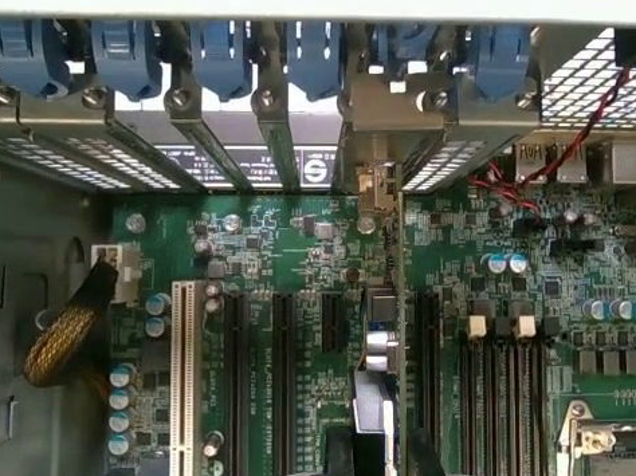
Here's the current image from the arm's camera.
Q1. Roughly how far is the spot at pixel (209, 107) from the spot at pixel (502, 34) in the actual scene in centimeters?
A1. Around 6.6 cm, point to point.

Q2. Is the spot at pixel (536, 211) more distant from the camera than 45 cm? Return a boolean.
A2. False

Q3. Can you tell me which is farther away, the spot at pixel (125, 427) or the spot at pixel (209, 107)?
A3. The spot at pixel (125, 427) is more distant.

